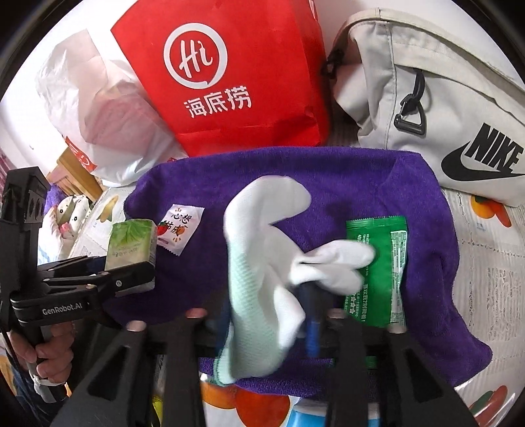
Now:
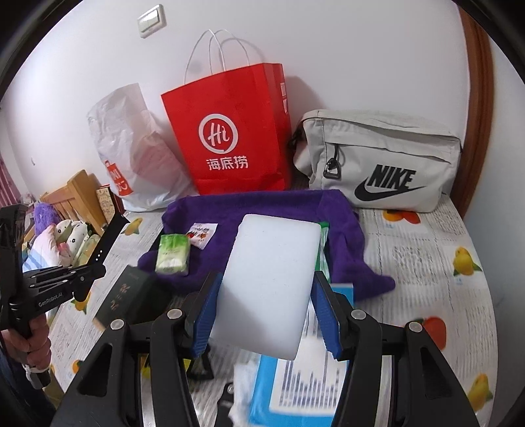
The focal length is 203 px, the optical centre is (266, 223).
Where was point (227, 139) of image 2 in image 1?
[209, 61]
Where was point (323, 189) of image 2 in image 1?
[390, 149]
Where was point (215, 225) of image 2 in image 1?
[201, 210]
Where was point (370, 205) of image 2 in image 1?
[458, 186]
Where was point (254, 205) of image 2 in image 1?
[266, 170]
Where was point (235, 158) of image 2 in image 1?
[228, 92]
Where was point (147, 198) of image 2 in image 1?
[116, 171]
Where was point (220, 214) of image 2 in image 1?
[210, 188]
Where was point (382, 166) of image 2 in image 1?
[490, 128]
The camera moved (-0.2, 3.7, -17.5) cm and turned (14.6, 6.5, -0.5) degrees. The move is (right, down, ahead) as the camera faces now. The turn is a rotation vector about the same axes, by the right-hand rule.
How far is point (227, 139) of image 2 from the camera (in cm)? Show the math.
Match in image 1: (209, 61)
Lens distortion: too large to triangulate
Depth ≈ 35.8 cm
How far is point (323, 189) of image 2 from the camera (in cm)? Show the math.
Match in image 1: (390, 149)
Lens distortion: too large to triangulate
Depth ≈ 36.7 cm
